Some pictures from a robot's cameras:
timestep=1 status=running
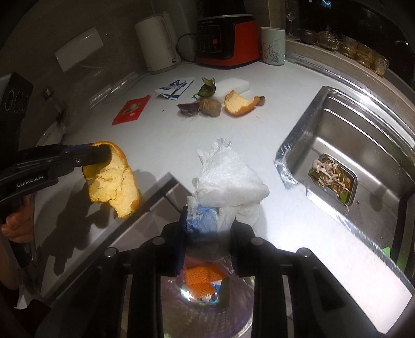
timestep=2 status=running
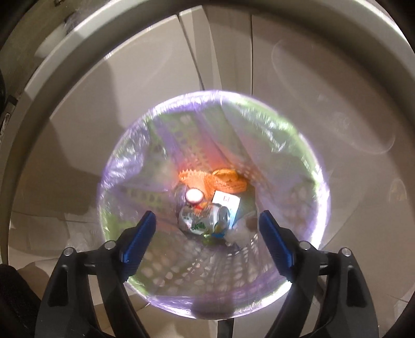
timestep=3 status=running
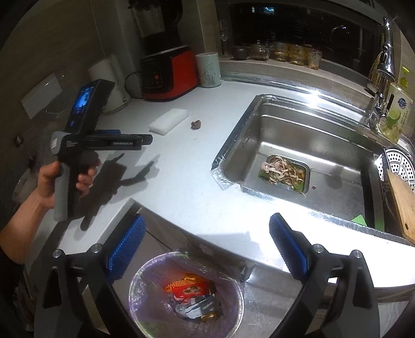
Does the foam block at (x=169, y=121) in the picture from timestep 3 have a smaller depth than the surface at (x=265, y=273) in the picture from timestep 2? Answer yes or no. No.
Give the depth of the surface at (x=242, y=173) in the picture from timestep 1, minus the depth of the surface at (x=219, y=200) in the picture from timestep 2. -25.5 centimeters.
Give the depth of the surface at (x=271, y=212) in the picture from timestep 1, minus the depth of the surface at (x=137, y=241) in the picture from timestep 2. 9.9 centimeters.
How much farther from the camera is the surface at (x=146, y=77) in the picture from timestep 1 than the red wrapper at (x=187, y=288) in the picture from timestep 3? 14.0 centimeters.
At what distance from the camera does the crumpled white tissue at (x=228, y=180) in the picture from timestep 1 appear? 11.0 centimeters.
